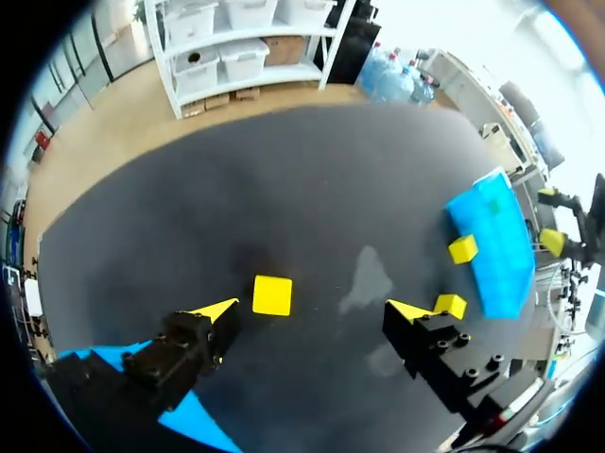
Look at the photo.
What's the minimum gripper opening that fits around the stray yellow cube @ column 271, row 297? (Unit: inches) 1.2 in wide.
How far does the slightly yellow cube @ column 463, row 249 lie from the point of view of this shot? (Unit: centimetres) The camera is 21.5 cm from the slightly yellow cube @ column 463, row 249.
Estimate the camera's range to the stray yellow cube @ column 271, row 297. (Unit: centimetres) 15.1 cm from the camera.
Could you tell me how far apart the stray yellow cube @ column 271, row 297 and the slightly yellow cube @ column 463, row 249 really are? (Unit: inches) ~9.9 in
